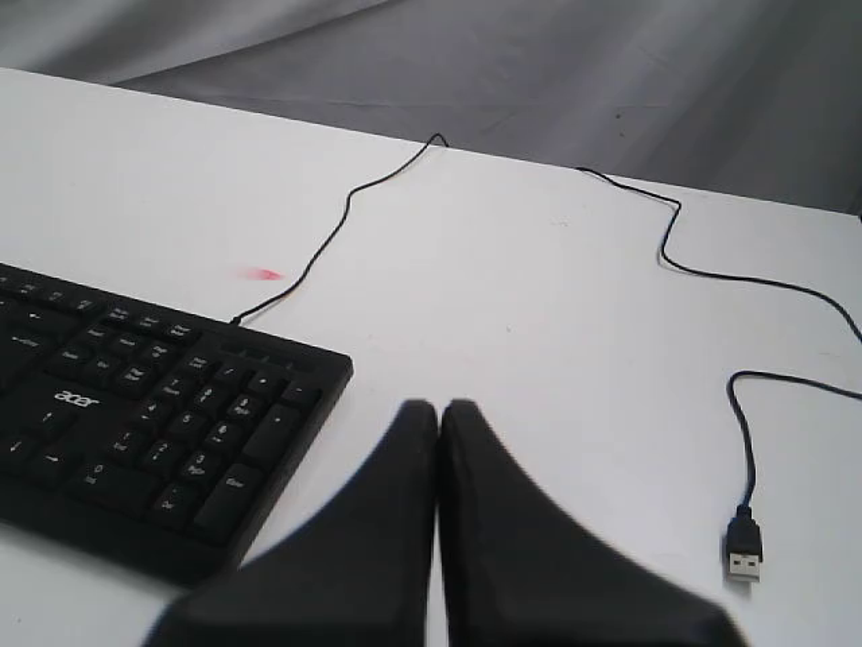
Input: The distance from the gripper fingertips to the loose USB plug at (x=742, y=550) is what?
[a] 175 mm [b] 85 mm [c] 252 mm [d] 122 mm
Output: [c]
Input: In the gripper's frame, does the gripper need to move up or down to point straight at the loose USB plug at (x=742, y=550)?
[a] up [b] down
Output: [b]
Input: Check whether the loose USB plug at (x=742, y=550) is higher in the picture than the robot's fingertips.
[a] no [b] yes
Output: [a]
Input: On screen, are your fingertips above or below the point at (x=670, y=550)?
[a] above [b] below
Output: [a]
